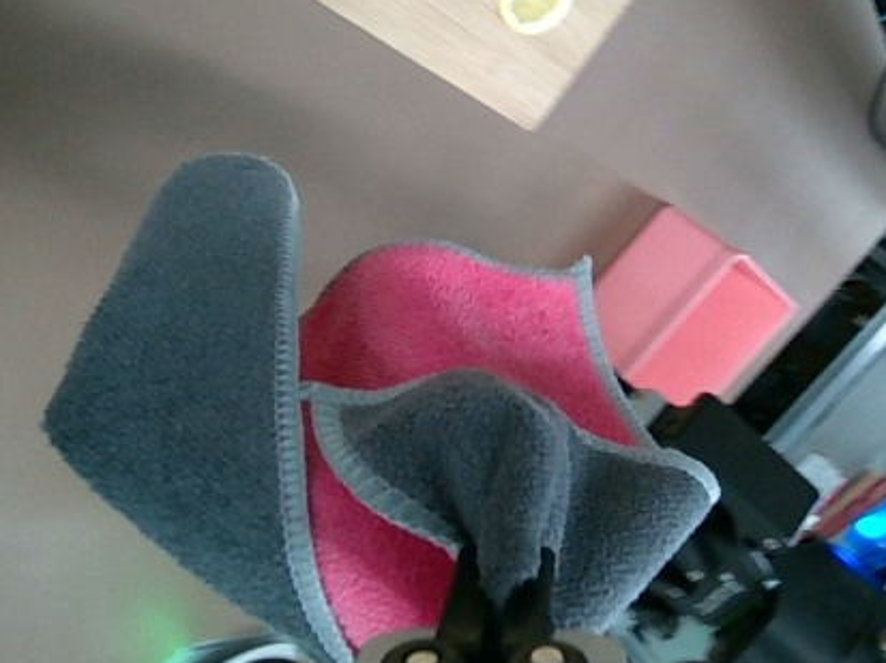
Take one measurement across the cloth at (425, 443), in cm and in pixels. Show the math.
Actual size: about 12.9 cm
Edges: (138, 231), (633, 597)
Apparent size = sqrt((633 - 138)^2 + (597 - 231)^2) = 616 px
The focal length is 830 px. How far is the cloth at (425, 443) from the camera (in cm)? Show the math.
Depth = focal length * actual size / apparent size = 830 * 12.9 / 616 = 17.4 cm
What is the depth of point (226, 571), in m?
0.149
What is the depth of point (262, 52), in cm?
46.8
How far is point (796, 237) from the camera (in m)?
1.146
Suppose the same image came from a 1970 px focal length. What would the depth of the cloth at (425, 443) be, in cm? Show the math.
Depth = focal length * actual size / apparent size = 1970 * 12.9 / 616 = 41.3 cm
